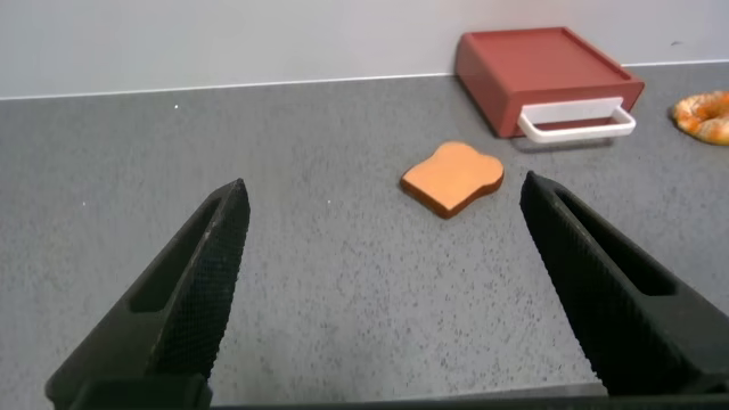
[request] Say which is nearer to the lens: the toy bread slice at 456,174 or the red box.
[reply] The toy bread slice.
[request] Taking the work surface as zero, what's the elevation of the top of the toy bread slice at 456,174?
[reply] Around 25 millimetres.
